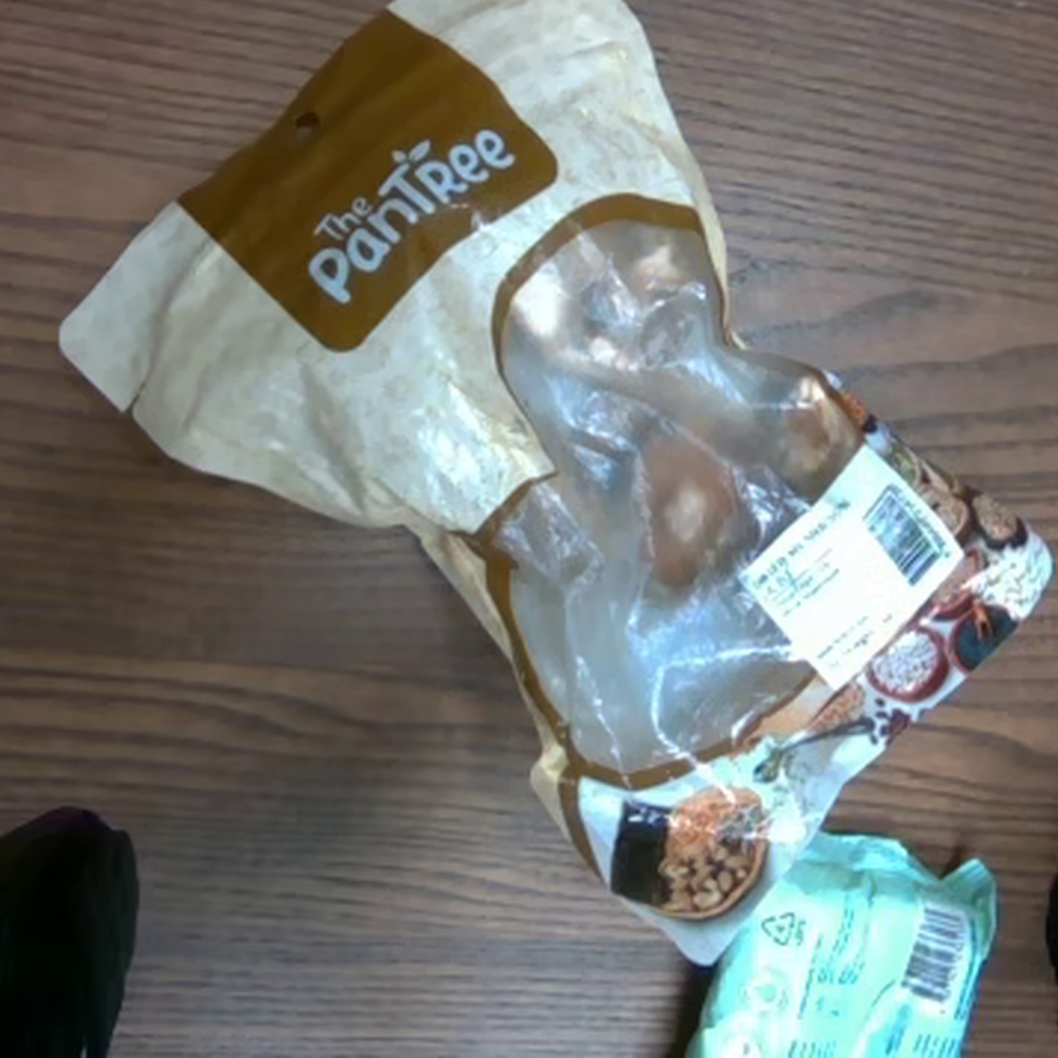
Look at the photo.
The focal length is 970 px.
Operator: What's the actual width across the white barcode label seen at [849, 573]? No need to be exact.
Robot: 46 mm.
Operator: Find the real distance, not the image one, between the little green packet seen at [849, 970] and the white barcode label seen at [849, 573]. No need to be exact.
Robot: 111 mm.
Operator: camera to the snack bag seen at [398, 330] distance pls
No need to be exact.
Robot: 199 mm.
